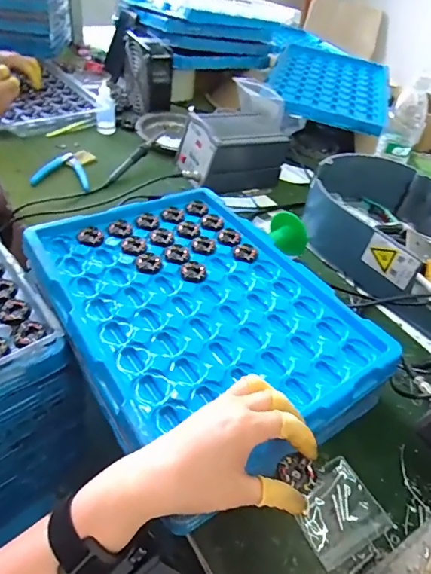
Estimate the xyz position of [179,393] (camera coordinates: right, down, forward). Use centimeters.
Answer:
(-3.4, 10.0, 40.3)

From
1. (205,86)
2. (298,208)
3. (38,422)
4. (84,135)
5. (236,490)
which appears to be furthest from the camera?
(205,86)

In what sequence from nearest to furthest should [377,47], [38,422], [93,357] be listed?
1. [93,357]
2. [38,422]
3. [377,47]

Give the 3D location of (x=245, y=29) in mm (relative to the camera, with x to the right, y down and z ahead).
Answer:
(67, -582, 970)

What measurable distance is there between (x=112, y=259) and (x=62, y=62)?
0.865m

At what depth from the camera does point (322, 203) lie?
64.9 centimetres

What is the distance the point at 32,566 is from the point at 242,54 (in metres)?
1.053

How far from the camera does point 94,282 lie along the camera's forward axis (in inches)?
19.44

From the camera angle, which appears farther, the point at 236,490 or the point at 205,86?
the point at 205,86

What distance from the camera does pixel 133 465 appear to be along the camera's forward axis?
0.311m

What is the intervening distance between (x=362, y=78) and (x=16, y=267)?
0.930 meters

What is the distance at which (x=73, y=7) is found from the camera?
4.020 ft

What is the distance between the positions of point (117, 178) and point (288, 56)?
609 mm

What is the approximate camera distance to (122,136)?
884 mm

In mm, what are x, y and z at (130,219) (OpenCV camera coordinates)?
(-113, -90, 573)

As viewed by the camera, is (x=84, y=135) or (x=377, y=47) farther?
(x=377, y=47)

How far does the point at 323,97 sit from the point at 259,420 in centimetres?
84.1

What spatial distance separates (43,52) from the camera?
111.0 centimetres

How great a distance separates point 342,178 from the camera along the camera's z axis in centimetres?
72.9

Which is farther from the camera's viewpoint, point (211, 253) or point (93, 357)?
point (211, 253)

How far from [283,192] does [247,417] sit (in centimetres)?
56.6

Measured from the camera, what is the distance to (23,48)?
1.073 meters

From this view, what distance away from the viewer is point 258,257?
0.547 m
